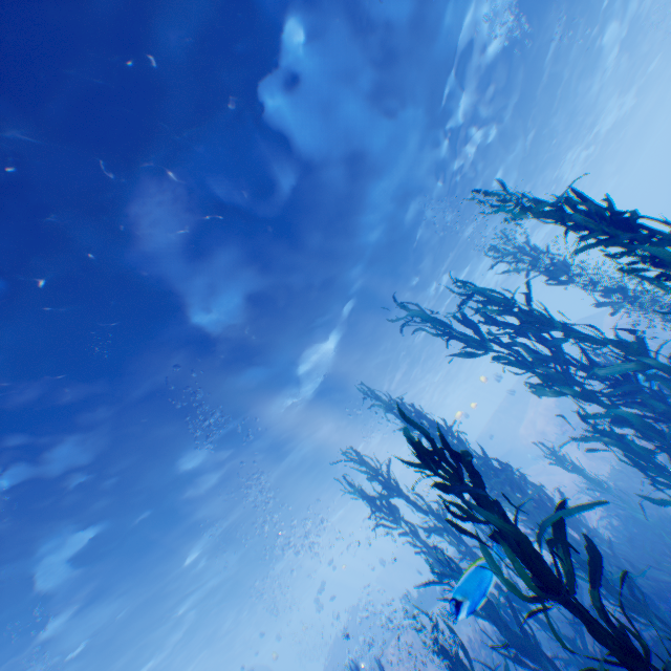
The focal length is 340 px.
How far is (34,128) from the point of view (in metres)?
5.07

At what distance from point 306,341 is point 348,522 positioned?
42.8 meters

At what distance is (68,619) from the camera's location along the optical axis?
1249 centimetres

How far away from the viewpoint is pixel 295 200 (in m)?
9.37

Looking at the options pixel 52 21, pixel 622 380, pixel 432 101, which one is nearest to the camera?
pixel 52 21

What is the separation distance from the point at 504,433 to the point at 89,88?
38612 millimetres

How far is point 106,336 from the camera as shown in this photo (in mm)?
7625

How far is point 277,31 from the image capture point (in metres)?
6.72

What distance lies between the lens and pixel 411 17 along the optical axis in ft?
28.9

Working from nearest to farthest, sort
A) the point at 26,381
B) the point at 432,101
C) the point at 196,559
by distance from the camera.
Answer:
1. the point at 26,381
2. the point at 432,101
3. the point at 196,559

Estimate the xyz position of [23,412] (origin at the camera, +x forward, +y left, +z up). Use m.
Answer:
(7.24, 6.73, -1.66)

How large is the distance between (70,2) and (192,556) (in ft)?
67.3

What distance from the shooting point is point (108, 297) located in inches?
283

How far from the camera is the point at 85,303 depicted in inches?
273

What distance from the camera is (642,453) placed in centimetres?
613

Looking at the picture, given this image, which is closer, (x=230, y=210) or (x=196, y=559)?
(x=230, y=210)

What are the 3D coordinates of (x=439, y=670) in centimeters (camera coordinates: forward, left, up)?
(1253, -390, -1251)

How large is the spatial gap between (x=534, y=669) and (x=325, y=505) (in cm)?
2895

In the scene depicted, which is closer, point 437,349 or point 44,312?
point 44,312

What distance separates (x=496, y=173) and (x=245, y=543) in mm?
26847

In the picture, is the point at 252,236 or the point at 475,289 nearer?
the point at 475,289

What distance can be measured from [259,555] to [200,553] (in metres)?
9.38

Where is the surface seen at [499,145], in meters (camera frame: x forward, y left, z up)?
(16.55, -8.09, 9.39)
